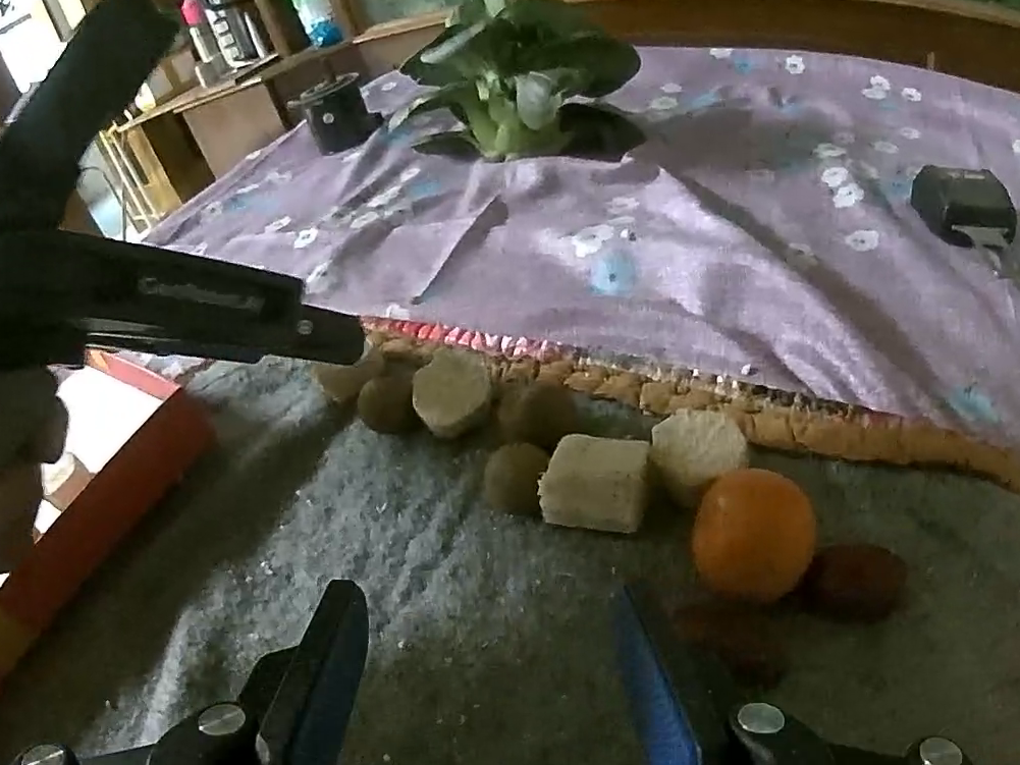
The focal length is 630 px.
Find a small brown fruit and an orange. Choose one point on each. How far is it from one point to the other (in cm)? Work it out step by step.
Small brown fruit: at (516, 468), depth ≈ 18.7 cm
Orange: at (754, 523), depth ≈ 14.1 cm
Difference across the image ≈ 5.7 cm
Depth difference = 18.7 - 14.1 = 4.6 cm
Total distance = sqrt(difference across the image^2 + depth difference^2) = sqrt(5.7^2 + 4.6^2) = 7.3 cm
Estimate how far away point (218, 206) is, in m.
0.521
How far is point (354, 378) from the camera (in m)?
0.250
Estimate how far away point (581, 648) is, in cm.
16.3
